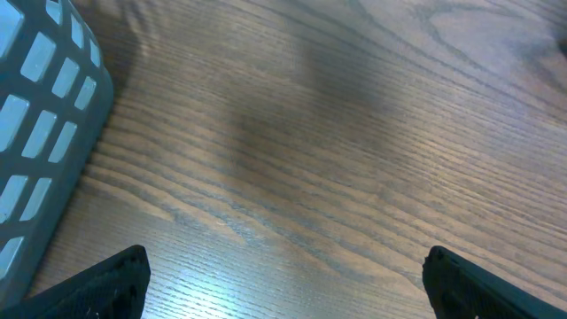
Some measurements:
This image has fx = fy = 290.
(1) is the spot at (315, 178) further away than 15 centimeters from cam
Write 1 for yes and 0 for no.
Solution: 1
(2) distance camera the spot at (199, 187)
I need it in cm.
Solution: The spot at (199, 187) appears at a camera distance of 23.0 centimeters.
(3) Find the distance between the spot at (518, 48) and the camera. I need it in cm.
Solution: The depth of the spot at (518, 48) is 28.2 centimeters.
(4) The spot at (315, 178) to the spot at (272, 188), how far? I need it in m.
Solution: Straight-line distance, the spot at (315, 178) to the spot at (272, 188): 0.037 meters.
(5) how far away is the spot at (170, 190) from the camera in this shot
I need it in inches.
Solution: From the viewpoint of this photo, the spot at (170, 190) is 9.0 inches away.
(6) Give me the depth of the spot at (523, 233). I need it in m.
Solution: The z-distance from the camera to the spot at (523, 233) is 0.248 meters.
